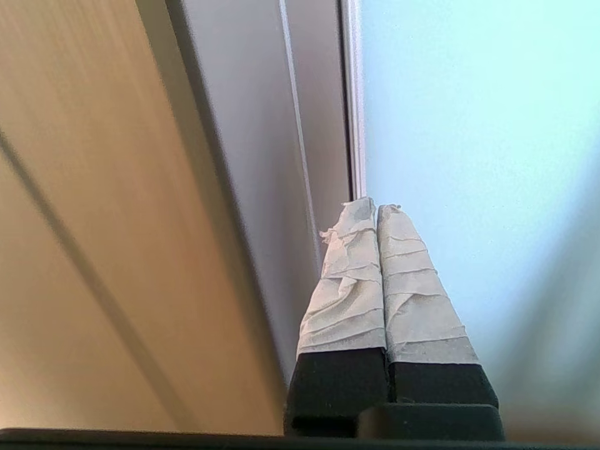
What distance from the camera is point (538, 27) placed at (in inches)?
14.55

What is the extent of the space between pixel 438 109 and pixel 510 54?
0.09 metres

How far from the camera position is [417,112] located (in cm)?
44.3

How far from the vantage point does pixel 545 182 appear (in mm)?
460

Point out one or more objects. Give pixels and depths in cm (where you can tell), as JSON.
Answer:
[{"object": "sliding wardrobe door", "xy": [526, 156], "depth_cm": 44.7}, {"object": "tan wooden panel", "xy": [57, 188]}, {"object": "grey upright strip", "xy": [257, 156], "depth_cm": 48.0}]

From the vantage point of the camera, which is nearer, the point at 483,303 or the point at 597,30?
the point at 597,30

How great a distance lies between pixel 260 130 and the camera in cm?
46.0

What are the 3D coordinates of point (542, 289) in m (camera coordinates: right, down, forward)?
(0.353, 0.094, 0.556)

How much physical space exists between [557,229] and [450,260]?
142 mm

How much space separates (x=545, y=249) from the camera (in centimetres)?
51.5

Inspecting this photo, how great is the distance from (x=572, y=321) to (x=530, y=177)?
27.9cm

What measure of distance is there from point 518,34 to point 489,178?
16.1 centimetres

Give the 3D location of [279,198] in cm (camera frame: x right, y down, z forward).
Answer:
(-2.4, -3.3, 51.0)

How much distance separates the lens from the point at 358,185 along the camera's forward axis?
495 mm

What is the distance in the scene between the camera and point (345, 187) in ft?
1.62

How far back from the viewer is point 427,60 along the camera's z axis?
40.9 cm

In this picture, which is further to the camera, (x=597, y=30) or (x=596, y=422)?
(x=596, y=422)
